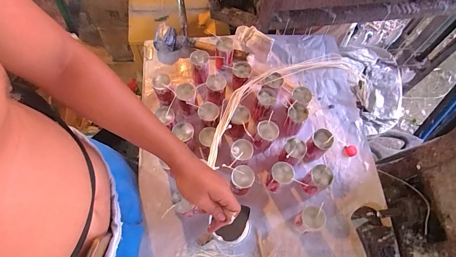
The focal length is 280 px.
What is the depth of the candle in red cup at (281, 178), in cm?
68.5
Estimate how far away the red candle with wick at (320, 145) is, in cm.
72.0
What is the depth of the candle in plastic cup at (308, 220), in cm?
64.8
